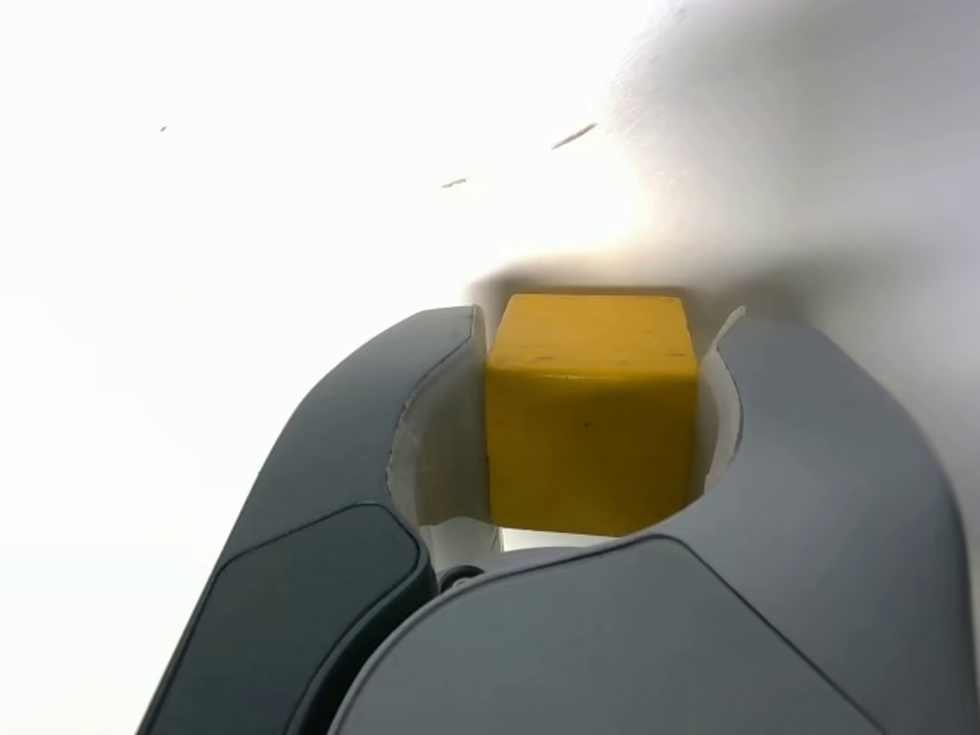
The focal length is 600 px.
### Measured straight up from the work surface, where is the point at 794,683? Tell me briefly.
Measured up from the work surface, the point at 794,683 is at 11 cm.

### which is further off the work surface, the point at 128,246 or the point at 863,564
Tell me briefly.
Of the point at 128,246 and the point at 863,564, the point at 863,564 is higher.

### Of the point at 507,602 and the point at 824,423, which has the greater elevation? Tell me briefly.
Of the point at 507,602 and the point at 824,423, the point at 507,602 is higher.

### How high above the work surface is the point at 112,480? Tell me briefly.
The point at 112,480 is 0 cm above the work surface.

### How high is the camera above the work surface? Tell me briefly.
The camera is 15 cm above the work surface.

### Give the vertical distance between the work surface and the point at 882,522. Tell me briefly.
The point at 882,522 is 9 cm above the work surface.

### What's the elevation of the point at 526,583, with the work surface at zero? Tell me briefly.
Measured up from the work surface, the point at 526,583 is at 11 cm.

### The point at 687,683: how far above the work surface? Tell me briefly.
Measured up from the work surface, the point at 687,683 is at 11 cm.

